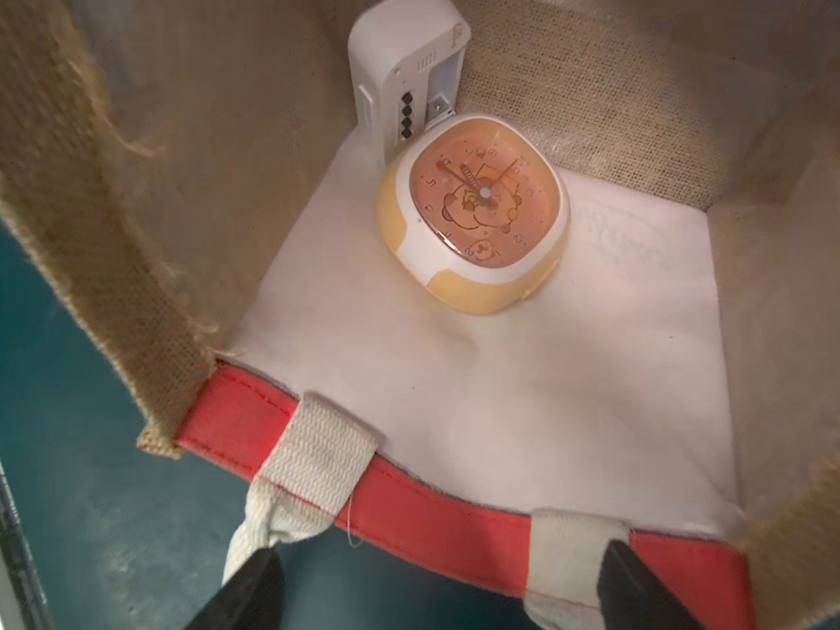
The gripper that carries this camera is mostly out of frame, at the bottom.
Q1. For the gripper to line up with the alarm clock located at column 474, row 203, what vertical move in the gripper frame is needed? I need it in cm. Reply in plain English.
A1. Roughly 4.9 centimetres up.

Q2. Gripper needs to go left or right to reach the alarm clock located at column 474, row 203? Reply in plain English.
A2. The answer is right.

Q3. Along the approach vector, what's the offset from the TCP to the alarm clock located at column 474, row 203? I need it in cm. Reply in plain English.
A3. About 13.7 centimetres along the axis.

